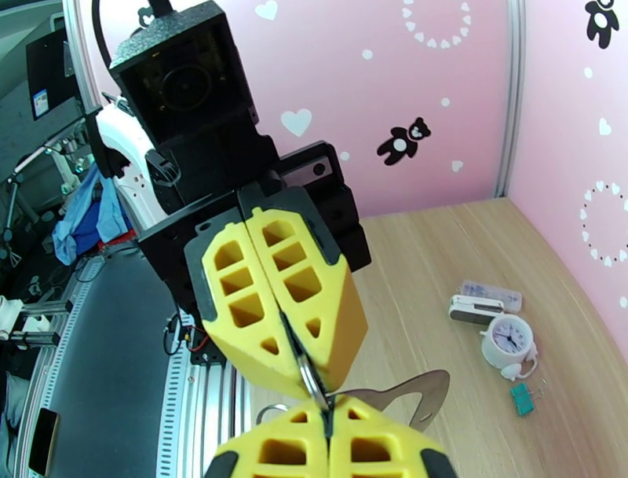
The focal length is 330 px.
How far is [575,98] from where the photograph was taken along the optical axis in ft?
1.561

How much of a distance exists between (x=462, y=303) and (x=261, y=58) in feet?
2.050

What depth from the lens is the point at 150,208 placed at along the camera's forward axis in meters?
0.428

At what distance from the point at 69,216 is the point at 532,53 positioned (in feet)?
4.487

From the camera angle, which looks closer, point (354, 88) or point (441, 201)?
point (354, 88)

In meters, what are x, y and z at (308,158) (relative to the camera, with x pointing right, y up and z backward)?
(-0.008, 0.042, -0.154)

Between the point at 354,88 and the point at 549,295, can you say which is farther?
the point at 354,88

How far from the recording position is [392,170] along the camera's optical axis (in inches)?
31.80

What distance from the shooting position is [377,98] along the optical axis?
2.265 feet

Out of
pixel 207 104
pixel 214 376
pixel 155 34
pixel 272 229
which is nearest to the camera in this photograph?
pixel 155 34

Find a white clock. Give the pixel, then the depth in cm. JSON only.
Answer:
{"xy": [505, 337], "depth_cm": 47.1}

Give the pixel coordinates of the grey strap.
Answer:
(416, 387)

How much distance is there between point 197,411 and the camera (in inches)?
17.93

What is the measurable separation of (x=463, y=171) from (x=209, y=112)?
2.804ft

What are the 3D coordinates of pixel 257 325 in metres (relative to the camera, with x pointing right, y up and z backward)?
(-0.021, -0.023, -0.097)

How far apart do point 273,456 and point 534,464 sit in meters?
0.484

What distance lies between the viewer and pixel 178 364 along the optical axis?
527 millimetres

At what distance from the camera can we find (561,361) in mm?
439

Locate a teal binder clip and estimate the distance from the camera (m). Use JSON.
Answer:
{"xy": [520, 398], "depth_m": 0.398}

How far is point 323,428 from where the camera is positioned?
0.072 m
